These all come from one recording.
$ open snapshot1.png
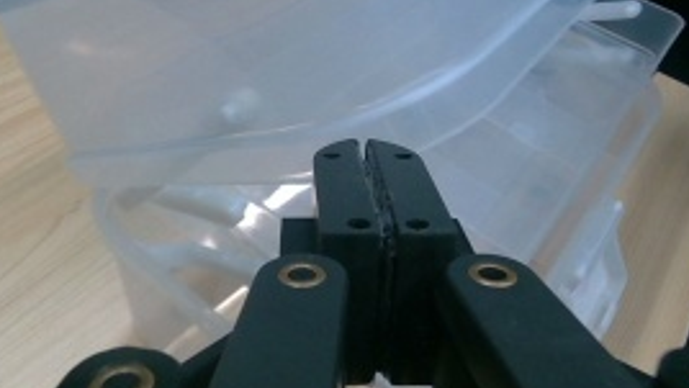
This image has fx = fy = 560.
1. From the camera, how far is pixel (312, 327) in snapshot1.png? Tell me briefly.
Somewhere near 6.7 cm.
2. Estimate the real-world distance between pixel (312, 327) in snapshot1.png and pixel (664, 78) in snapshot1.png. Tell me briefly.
Estimated: 63.0 cm.
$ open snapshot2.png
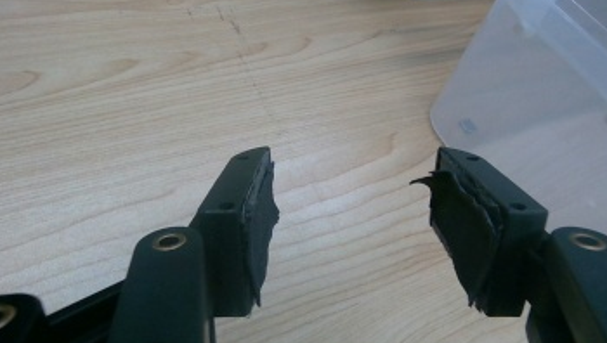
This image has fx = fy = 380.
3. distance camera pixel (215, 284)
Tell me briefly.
8.2 cm.
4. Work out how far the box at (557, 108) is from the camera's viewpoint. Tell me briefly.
The box at (557, 108) sits about 16.6 cm away.
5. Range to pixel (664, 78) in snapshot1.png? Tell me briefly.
Roughly 58.5 cm.
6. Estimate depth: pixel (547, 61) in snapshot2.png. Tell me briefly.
16.6 cm or so.
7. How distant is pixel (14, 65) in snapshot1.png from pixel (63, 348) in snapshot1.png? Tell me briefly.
It comes to 26.1 cm.
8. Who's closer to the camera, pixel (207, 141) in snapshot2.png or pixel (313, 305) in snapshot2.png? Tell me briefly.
Pretty sure it's pixel (313, 305) in snapshot2.png.
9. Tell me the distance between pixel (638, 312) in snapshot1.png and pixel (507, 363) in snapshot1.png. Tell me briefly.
Just about 36.7 cm.
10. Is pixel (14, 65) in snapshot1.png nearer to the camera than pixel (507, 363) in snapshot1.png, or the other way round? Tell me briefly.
Pixel (507, 363) in snapshot1.png, it seems.
